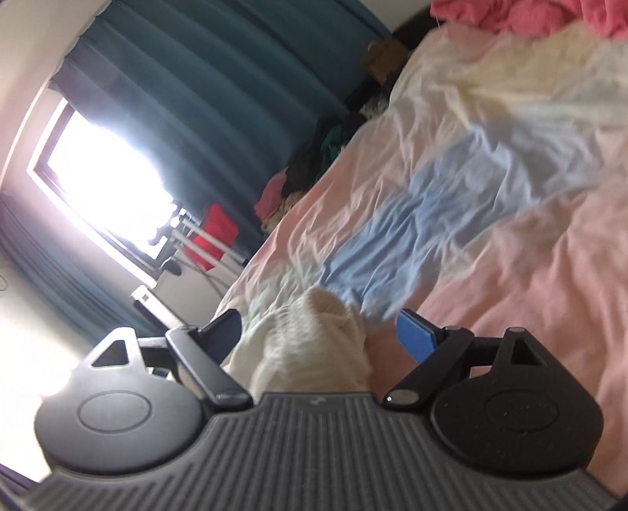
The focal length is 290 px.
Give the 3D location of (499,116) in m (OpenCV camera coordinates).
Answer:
(0.288, -0.209, 0.374)

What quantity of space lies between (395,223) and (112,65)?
2.08 meters

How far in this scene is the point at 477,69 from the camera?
0.48 meters

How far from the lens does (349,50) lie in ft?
5.12

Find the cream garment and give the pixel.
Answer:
(310,338)

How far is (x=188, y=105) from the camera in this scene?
152.0 cm

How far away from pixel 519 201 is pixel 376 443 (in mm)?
310

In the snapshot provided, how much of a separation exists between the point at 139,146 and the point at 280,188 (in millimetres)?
1014

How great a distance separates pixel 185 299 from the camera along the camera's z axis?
1987mm

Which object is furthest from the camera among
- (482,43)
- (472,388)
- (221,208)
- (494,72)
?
(221,208)

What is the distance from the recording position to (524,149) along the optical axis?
299 millimetres

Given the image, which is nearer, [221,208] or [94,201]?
[221,208]

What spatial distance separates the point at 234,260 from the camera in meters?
1.45

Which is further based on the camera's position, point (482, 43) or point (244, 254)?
point (244, 254)

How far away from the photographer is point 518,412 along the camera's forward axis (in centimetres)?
4.4

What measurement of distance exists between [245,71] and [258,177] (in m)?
0.69

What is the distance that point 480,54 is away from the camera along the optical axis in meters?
0.51

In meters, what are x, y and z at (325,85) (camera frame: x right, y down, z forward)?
(0.026, -0.995, 1.618)
